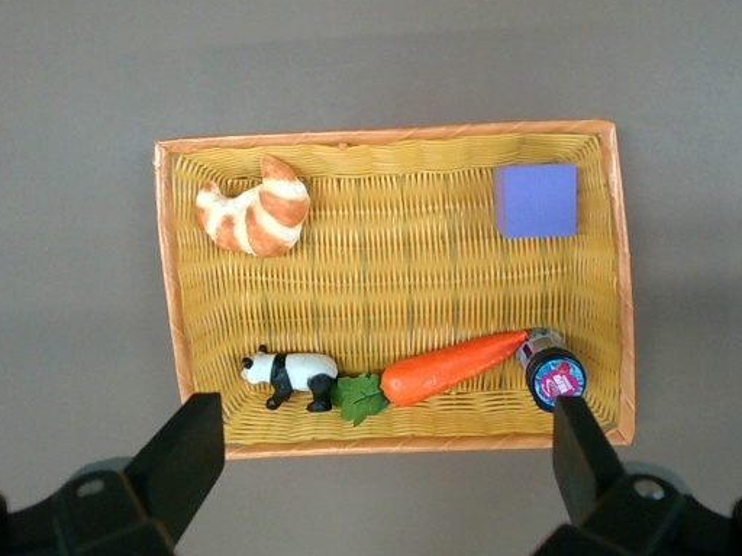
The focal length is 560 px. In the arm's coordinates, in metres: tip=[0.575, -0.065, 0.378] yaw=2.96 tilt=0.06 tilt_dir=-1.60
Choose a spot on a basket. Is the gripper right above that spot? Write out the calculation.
Basket: at (400, 268)
Going straight down, the gripper lands at: (417, 269)
Offset right in the image ~ -0.015 m
Offset up in the image ~ 0.001 m
Image right, in the arm's axes = (cos(yaw), sin(yaw)) = (cos(2.96), sin(2.96)) = (-0.984, 0.181)
Image up, in the arm's axes = (-sin(yaw), cos(yaw)) = (-0.181, -0.984)
Move = offset right * image right + offset up * image up = -0.015 * (-0.984, 0.181) + 0.001 * (-0.181, -0.984) = (0.015, -0.004) m
New position = tip + move = (0.575, -0.065) + (0.015, -0.004) = (0.590, -0.069) m
Length of the move = sqrt(0.015**2 + (-0.004)**2) = 0.016 m
Lined up (within 0.02 m)? 0.016 < 0.02, so yes
